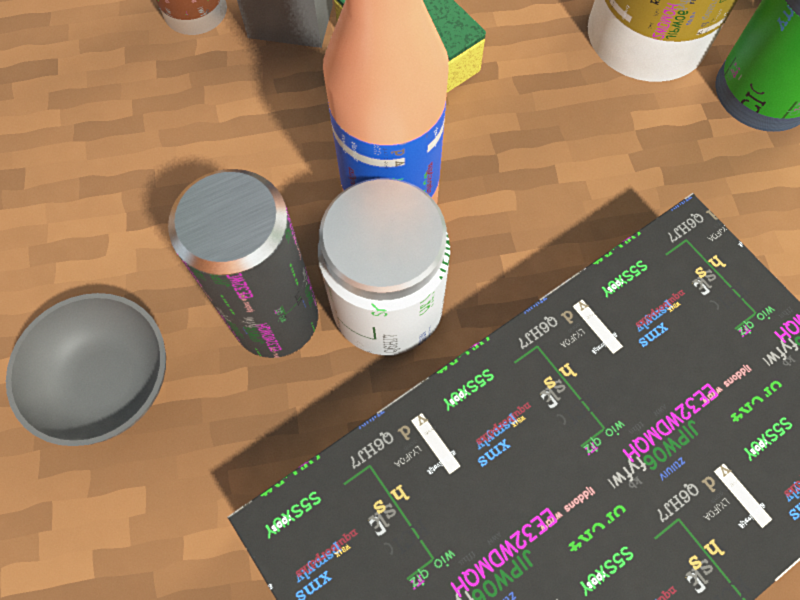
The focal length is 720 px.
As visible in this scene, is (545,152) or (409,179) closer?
(409,179)

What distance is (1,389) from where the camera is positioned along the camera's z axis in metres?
0.426

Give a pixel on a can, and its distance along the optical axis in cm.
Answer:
(246, 259), 31.0 cm

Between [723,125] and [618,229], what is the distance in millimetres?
113

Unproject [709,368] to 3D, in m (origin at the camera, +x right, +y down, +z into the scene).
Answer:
(0.162, 0.036, 0.375)

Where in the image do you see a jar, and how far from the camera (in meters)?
(384, 264), 0.344 meters

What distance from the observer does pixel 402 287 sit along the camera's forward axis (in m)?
0.341

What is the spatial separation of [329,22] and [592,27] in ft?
0.623

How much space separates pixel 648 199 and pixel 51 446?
399mm

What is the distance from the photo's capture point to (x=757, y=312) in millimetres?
386

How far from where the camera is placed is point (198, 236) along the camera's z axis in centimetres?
31.3

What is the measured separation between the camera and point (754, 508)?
13.74 inches

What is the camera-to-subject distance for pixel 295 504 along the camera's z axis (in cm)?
35.1

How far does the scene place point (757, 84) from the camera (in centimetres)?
46.0

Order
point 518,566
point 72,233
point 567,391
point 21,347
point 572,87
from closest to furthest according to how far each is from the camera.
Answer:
point 518,566, point 567,391, point 21,347, point 72,233, point 572,87

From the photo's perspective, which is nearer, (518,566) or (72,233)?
(518,566)

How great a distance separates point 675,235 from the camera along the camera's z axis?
1.323 ft

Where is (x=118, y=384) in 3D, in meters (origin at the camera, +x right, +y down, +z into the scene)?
(-0.166, 0.050, 0.423)

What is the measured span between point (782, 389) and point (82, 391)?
38.8cm
